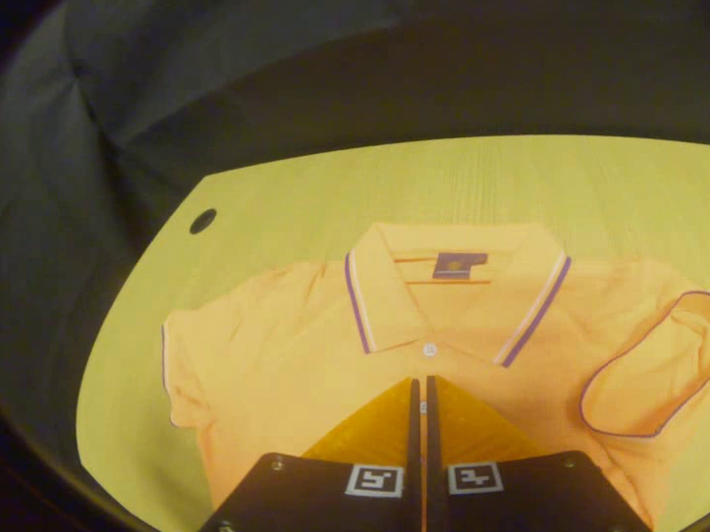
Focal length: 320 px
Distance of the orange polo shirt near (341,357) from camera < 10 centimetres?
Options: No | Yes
No

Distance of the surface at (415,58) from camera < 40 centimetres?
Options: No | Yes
Yes

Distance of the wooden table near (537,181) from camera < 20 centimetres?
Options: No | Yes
No

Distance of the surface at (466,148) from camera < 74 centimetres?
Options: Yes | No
Yes

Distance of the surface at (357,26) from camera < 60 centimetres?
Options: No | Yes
Yes

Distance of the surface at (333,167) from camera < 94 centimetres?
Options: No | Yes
Yes

